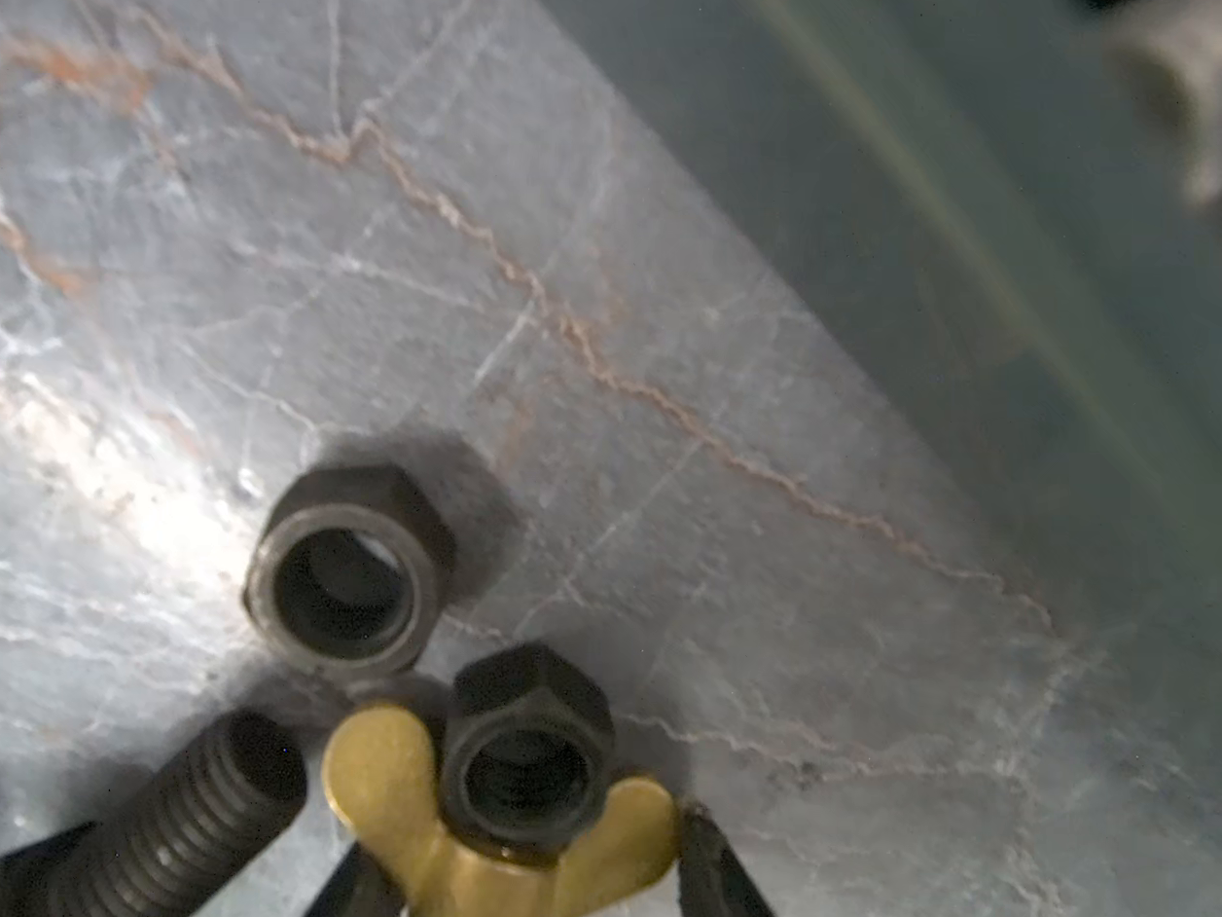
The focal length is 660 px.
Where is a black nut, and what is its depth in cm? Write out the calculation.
Pixel: (524, 772)
Edge pixels: (443, 733), (611, 758)
Size in the image = √((611 − 443)² + (758 − 733)²) = 170 px
True size ≈ 2.1 cm
Distance = focal length × true size ÷ size in the image = 660 × 2.1 ÷ 170 = 8.2 cm
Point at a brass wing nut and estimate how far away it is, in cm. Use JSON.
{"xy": [485, 898], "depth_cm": 8.3}
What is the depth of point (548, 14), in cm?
6.6
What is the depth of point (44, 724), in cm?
8.7
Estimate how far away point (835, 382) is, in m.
0.079
